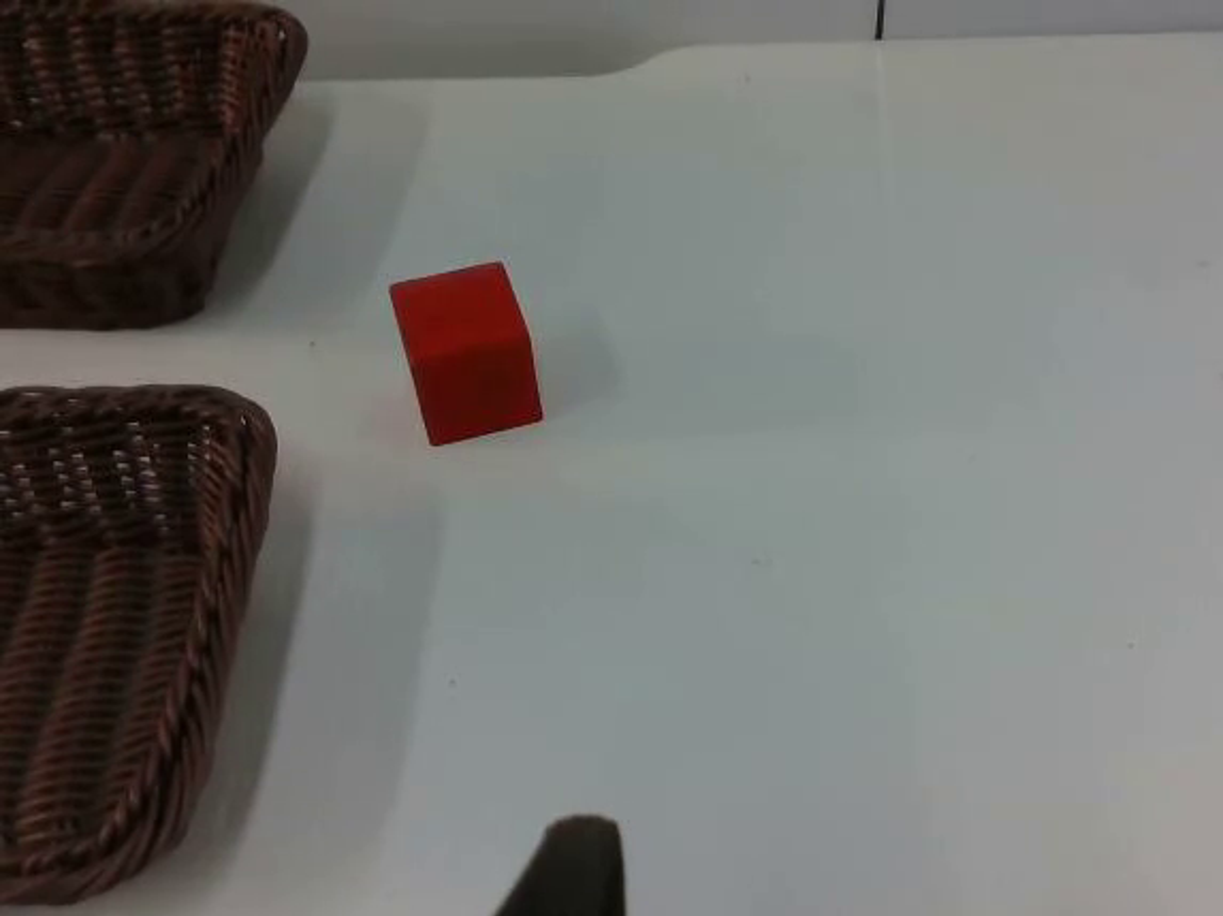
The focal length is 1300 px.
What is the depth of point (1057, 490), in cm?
51.5
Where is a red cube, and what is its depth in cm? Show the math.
Location: (466, 353)
Opposite edges: (449, 272), (489, 433)
Size in the image = sqrt((489 - 449)^2 + (433 - 272)^2) = 166 px
Actual size ≈ 6.8 cm
Distance = focal length * actual size / size in the image = 1300 * 6.8 / 166 = 53.3 cm
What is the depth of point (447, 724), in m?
0.456
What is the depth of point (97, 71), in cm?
65.6
